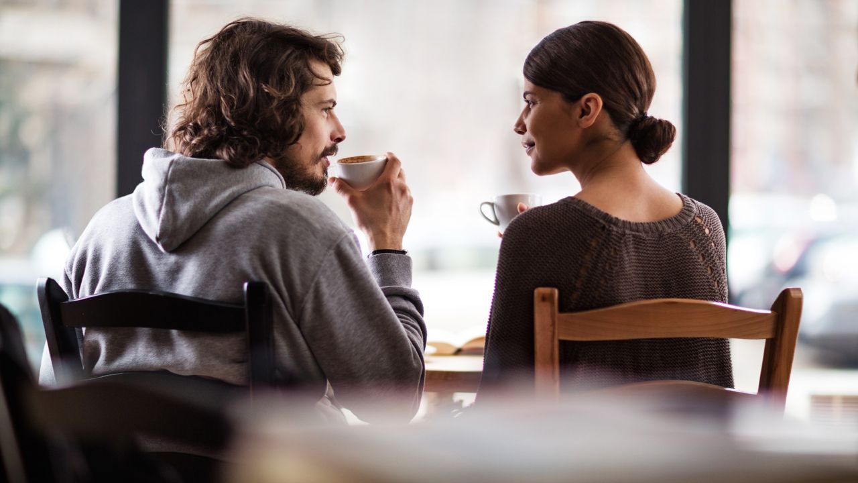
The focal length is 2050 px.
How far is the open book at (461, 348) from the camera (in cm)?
335.3
